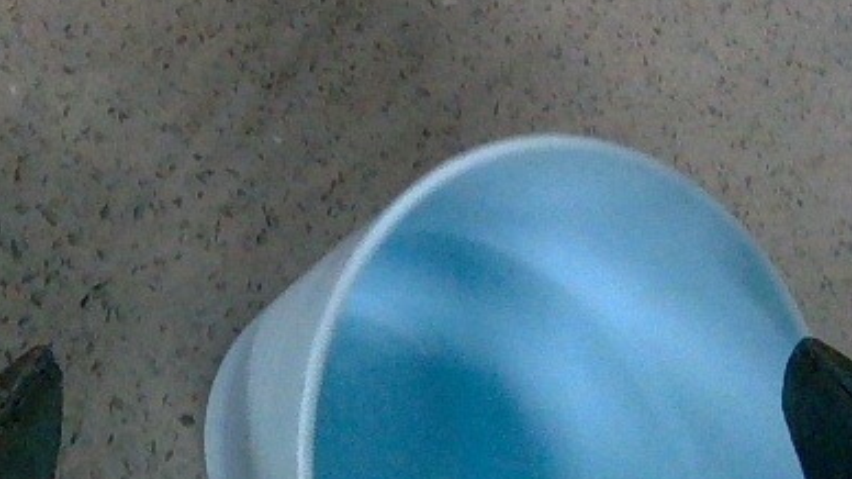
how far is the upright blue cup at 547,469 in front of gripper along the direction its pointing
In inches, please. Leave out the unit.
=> 1.2
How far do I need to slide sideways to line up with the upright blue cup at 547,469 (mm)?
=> 27 right
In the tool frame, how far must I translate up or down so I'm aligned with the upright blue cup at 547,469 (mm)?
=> 52 down
